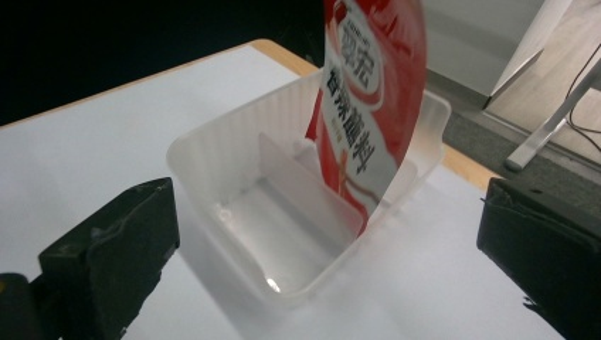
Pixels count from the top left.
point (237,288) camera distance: 25.6 cm
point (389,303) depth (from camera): 25.2 cm
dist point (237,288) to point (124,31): 86.0 cm
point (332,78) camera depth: 27.4 cm
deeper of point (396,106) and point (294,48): point (294,48)
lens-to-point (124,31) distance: 83.2 cm
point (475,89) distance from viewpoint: 155.2 cm
